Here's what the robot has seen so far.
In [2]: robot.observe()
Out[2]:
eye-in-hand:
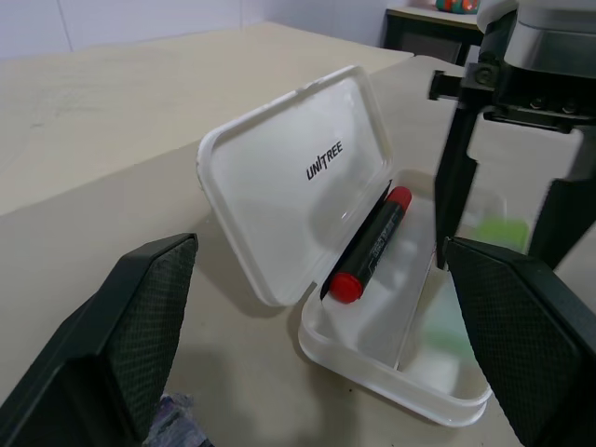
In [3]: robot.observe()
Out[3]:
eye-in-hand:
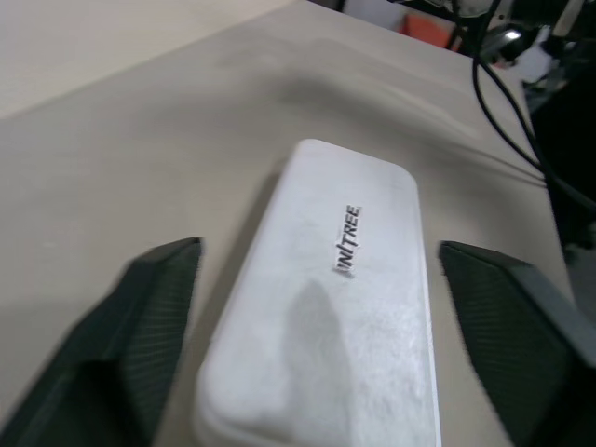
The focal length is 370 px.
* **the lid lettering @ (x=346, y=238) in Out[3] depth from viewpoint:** 17 cm
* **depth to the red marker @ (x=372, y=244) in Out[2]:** 20 cm
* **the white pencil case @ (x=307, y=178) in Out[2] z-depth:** 19 cm
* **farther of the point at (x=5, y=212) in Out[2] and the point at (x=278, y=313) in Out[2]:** The point at (x=5, y=212) in Out[2]
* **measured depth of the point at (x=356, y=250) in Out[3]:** 17 cm
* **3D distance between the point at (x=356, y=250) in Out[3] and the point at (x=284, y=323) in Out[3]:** 5 cm
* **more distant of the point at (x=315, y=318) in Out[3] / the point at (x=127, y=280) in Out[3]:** The point at (x=315, y=318) in Out[3]
